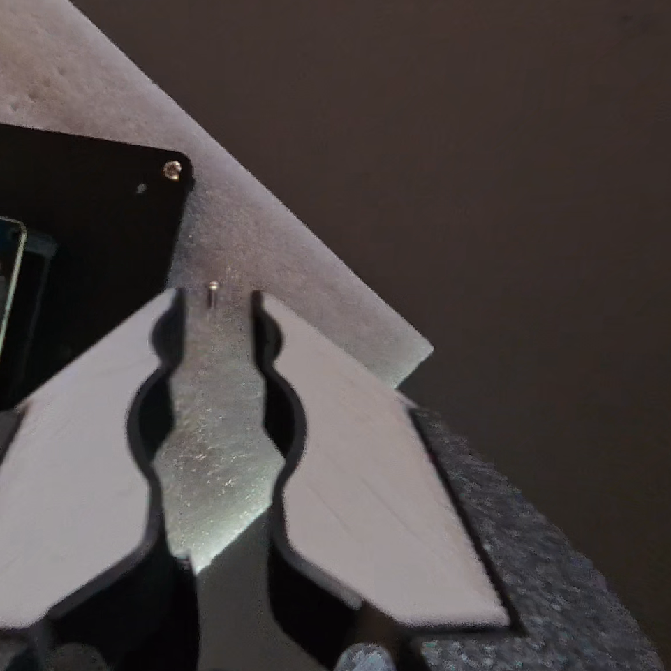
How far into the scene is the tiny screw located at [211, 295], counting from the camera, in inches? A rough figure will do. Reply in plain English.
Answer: I'd estimate 6 inches.
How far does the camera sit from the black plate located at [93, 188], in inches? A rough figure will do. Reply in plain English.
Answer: That's 6 inches.
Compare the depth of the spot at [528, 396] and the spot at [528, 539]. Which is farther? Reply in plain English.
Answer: The spot at [528, 396] is the farther one.
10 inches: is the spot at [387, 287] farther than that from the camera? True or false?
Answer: false
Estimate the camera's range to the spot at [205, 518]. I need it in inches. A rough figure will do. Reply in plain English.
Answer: Roughly 6 inches.
